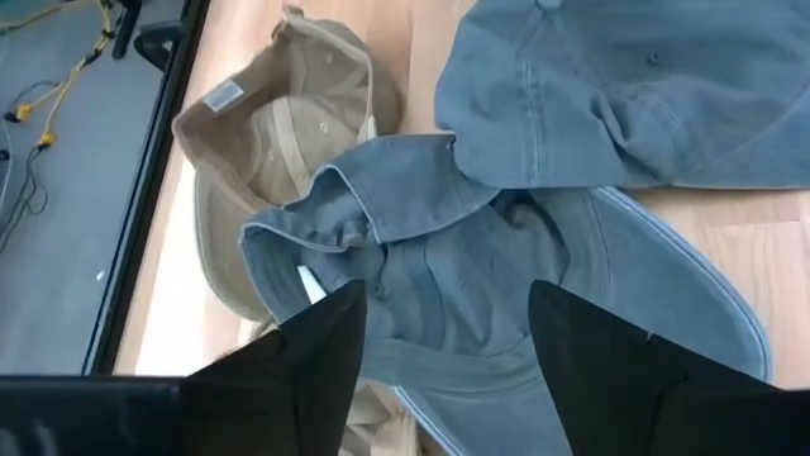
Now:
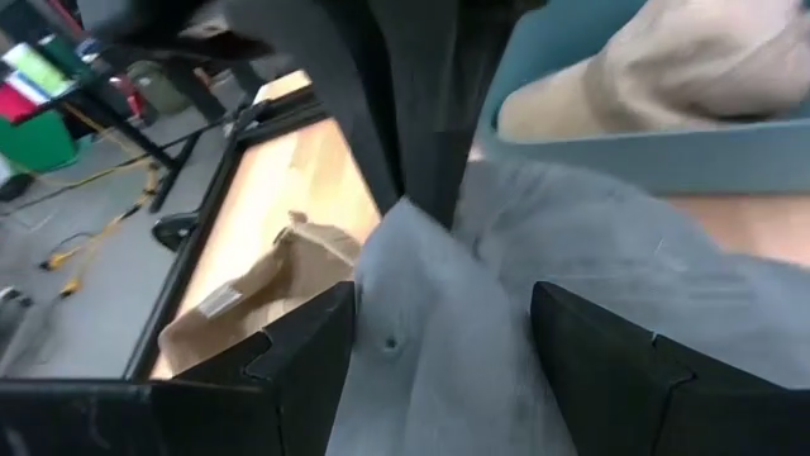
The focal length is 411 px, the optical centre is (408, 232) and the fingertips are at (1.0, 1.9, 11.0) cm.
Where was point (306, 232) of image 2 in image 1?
[305, 23]
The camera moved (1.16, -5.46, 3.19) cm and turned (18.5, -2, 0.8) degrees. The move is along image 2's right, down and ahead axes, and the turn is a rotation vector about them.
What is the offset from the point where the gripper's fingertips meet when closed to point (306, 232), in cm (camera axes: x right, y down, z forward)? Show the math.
In image 1: (305, 23)
Lens distortion: small
Without the rotation = (305, 23) rotated by (-18.5, 2, -0.8) degrees = (328, 173)
Shift in y = 173 − 232 = -59 px
Pixels from centre = 173 − 232 = -59 px
Depth = (focal length × move down − pixels from centre × move ahead) ÷ shift = (411 × (-5.46) − (-59) × 3.19) ÷ (-59) = (-2244.06 − (-188.21)) ÷ (-59) = -2055.85 ÷ (-59) = 34.8 cm
Right of the camera = (x − centre x) × depth ÷ focal length = (306 − 408) × 34.8 ÷ 411 = -8.6 cm
Down from the camera = (y − centre y) × depth ÷ focal length = (232 − 232) × 34.8 ÷ 411 = 0.0 cm
From the fingertips = (right, down, depth) − fingertips = (-8.6, 0.0, 34.8) − (1.0, 1.9, 11.0) = (-9.6, -1.9, 23.8) cm
Is that point where the fingertips would close? no
